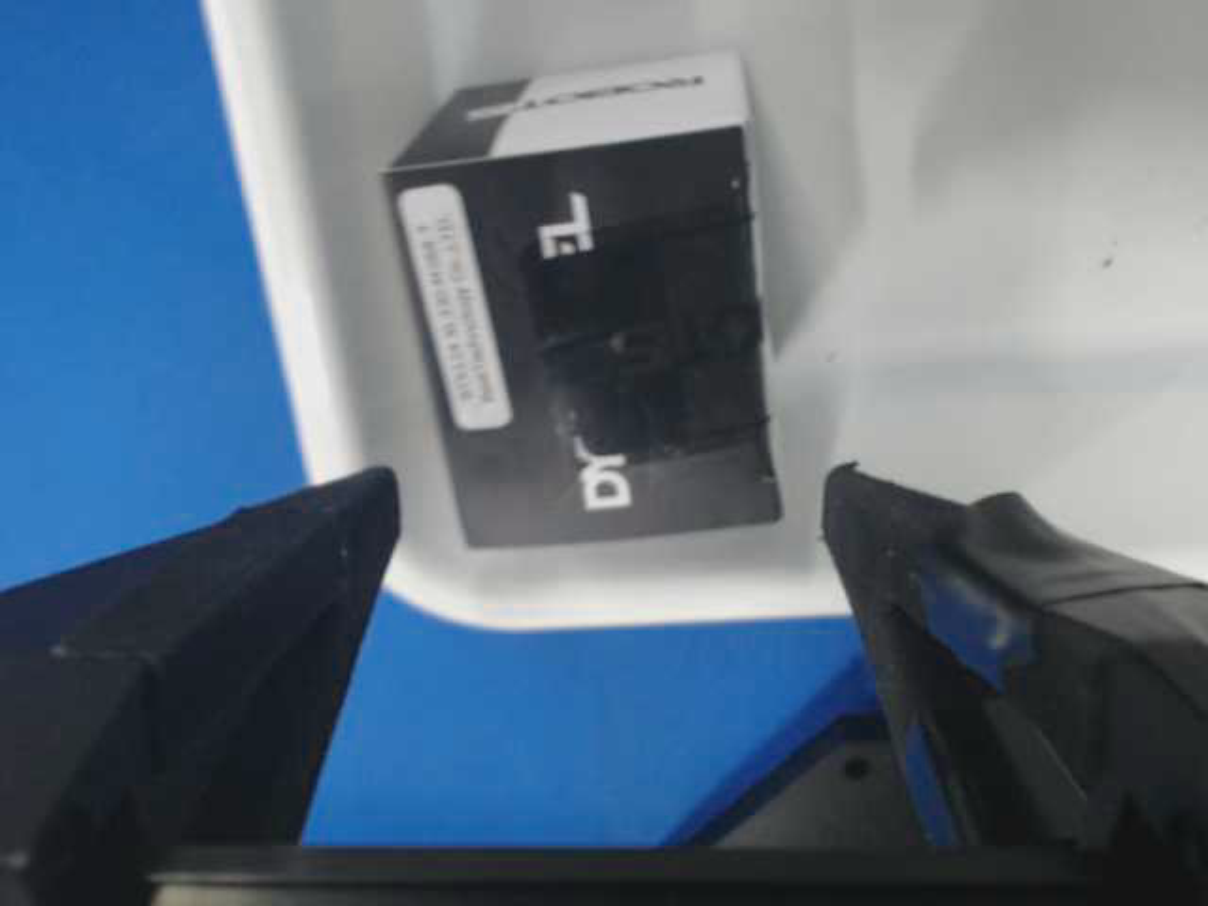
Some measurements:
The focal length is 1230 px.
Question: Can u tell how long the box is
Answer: 7.4 cm.

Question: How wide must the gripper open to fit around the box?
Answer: 4.5 cm.

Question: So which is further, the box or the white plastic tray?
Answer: The white plastic tray.

